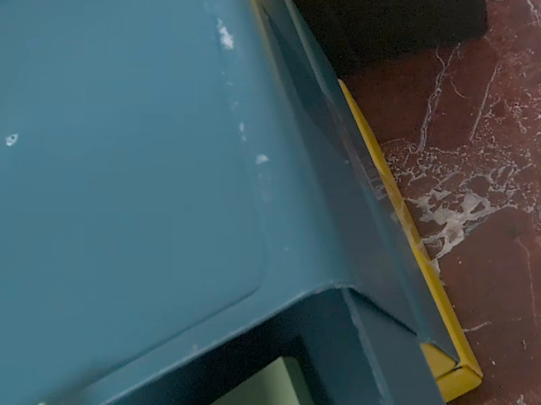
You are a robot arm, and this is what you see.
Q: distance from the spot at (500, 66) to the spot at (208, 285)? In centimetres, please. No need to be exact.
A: That's roughly 32 cm.
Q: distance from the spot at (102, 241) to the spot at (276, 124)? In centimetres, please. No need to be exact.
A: That's roughly 6 cm.
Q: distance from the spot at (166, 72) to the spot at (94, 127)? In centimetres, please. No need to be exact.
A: That's roughly 3 cm.
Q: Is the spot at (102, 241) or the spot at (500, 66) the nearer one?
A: Looks like the spot at (102, 241).
